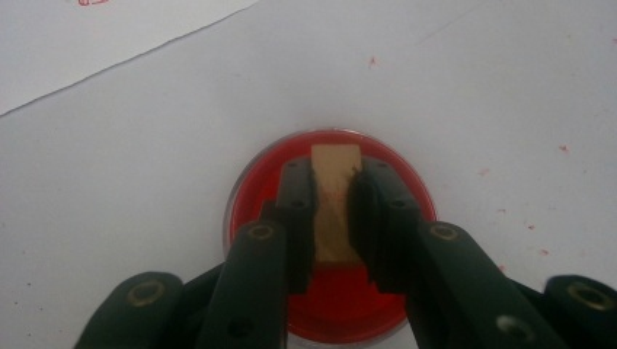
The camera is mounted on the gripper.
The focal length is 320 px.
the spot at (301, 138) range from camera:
11.6 cm
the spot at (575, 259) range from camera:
13.8 cm
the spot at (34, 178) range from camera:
12.0 cm
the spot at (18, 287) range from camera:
11.0 cm
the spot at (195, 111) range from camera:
13.6 cm
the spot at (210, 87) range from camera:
13.9 cm
